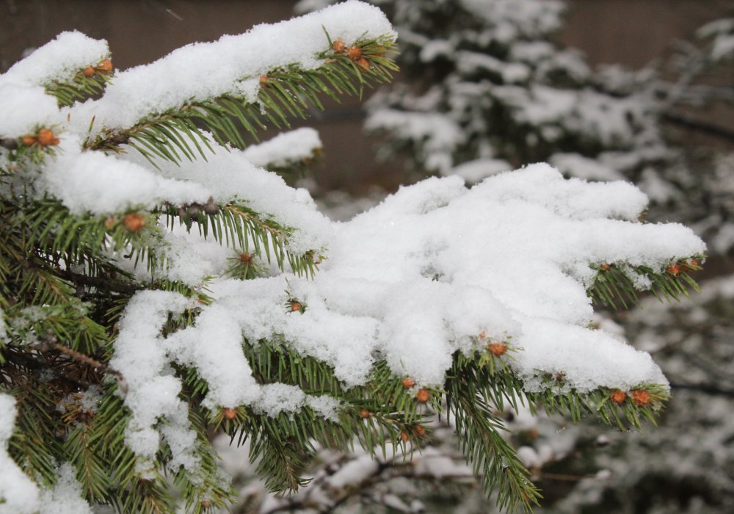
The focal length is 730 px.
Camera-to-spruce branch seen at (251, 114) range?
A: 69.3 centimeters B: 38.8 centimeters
B
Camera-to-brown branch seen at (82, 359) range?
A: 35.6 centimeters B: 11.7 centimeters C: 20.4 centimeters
A
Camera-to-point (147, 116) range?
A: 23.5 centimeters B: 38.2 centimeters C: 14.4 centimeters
B
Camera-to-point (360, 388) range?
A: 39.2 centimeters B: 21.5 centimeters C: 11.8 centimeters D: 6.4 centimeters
A
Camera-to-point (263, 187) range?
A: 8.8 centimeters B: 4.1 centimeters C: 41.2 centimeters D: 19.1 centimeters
C
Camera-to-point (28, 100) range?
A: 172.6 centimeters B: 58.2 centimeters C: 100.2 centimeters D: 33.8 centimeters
D
